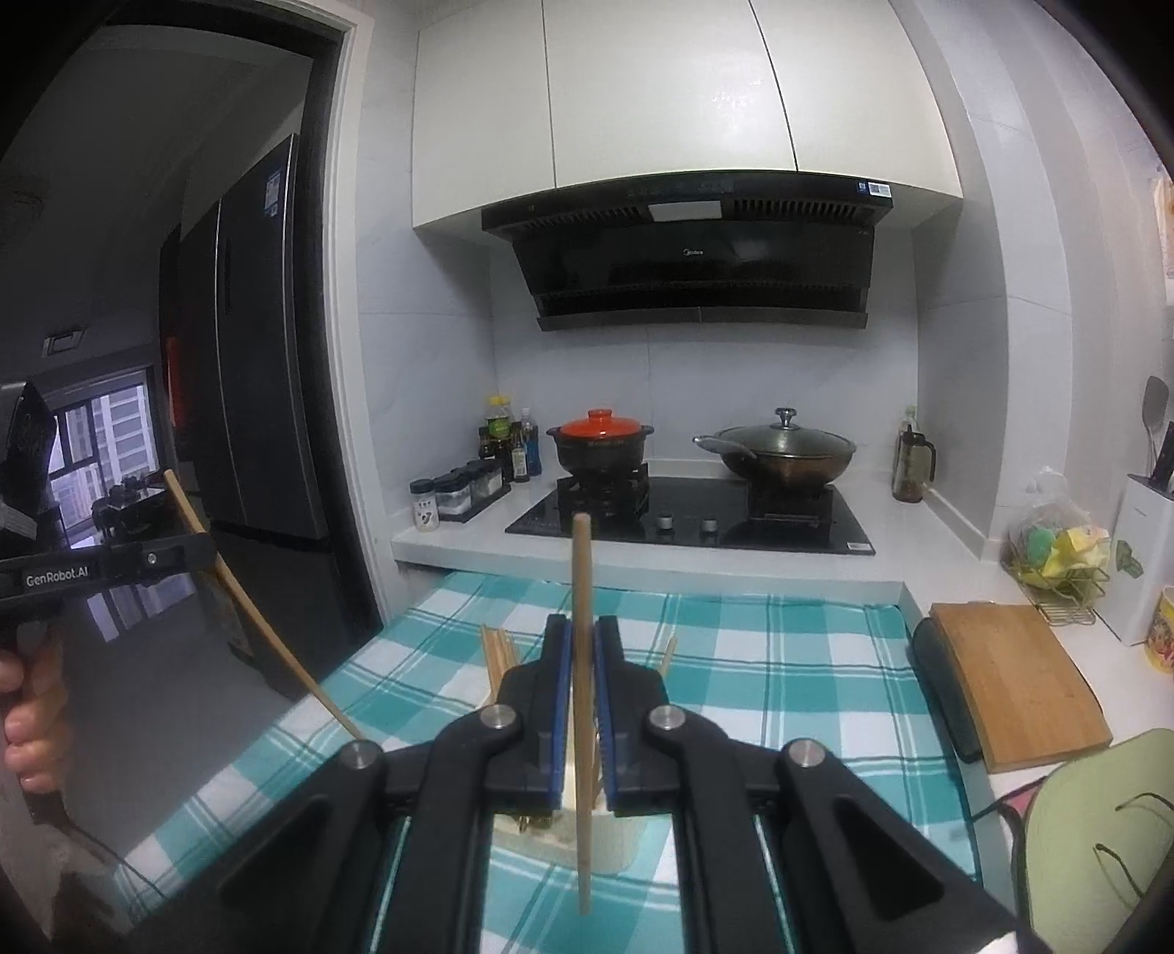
**Ignore everything else; how wide is the pot at (596, 445)? A rough figure will do. Tell me briefly.**
Around 20 centimetres, I'd say.

**How much distance separates the camera from the pot at (596, 445)? A rough figure will do. Answer in a sentence.**
It's roughly 96 centimetres from the lens.

